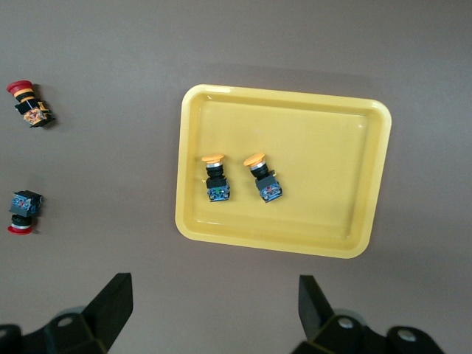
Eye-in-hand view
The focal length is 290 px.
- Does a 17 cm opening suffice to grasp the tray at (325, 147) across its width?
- no
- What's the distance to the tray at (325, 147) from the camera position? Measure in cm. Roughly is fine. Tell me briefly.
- Along the camera's viewing axis, the tray at (325, 147) is 48 cm out.
